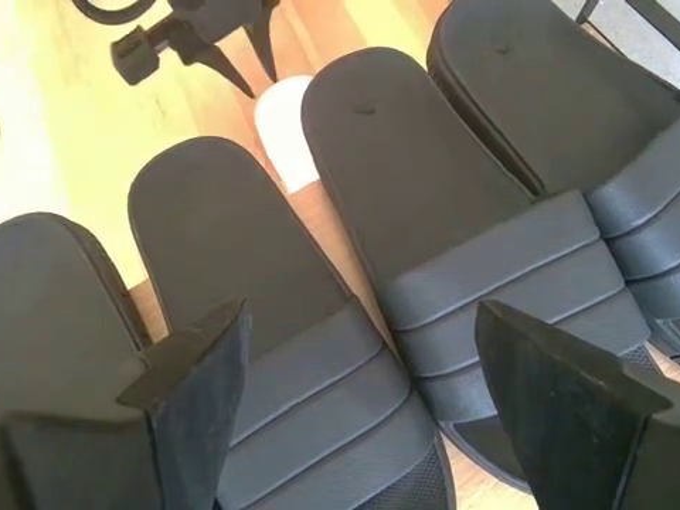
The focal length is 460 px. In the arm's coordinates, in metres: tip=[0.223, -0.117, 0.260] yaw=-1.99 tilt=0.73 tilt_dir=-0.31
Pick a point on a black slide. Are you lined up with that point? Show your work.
Black slide: pixel (461, 242)
Going straight down, the gripper lands at: (368, 366)
Error right in the picture ≈ 0.038 m
Error up in the picture ≈ 0.045 m
Picture right, in the arm's axes = (cos(yaw), sin(yaw)) = (cos(-1.99), sin(-1.99)) = (-0.407, -0.913)
Picture up, in the arm's axes = (-sin(yaw), cos(yaw)) = (0.913, -0.407)
Move = error right × picture right + error up × picture up = 0.038 × (-0.407, -0.913) + 0.045 × (0.913, -0.407) = (0.026, -0.053) m
Target = tip + move = (0.223, -0.117) + (0.026, -0.053) = (0.249, -0.170) m
Length of the move = √(0.026² + (-0.053)²) = 0.059 m
Lined up (within 0.02 m)? 0.059 ≥ 0.02, so no
